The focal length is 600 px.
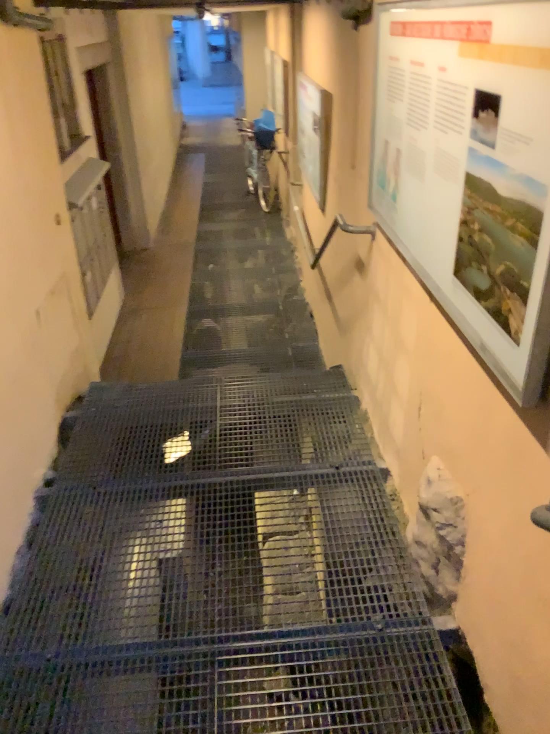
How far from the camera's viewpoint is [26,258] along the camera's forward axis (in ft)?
9.61

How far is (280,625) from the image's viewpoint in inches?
88.9

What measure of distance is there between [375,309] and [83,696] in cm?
218

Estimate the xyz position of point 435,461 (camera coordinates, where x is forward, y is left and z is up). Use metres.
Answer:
(2.31, -0.62, -0.39)

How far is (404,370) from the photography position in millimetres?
2693

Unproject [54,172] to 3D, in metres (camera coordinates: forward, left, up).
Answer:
(3.45, 1.26, 1.07)

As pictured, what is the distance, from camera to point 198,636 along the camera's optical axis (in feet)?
7.34

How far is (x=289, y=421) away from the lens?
3381 mm

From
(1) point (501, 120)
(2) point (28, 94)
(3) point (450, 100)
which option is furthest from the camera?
(2) point (28, 94)

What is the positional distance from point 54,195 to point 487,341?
8.84 feet

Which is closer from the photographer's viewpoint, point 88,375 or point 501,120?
point 501,120

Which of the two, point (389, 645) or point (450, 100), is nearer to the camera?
point (450, 100)

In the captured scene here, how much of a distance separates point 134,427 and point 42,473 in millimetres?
545

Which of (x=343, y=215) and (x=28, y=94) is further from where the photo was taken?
(x=343, y=215)

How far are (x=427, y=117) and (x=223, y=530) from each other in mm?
1867

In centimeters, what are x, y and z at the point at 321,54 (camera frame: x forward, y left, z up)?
(445, -35, 225)

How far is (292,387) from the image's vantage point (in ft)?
12.1

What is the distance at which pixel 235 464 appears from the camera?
120 inches

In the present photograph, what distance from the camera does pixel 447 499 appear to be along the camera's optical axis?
219 cm

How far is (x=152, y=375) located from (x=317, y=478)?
2.07 meters

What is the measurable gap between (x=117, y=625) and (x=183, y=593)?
10.6 inches

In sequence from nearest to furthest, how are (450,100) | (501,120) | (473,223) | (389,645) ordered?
1. (501,120)
2. (473,223)
3. (450,100)
4. (389,645)

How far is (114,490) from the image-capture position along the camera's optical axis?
294cm
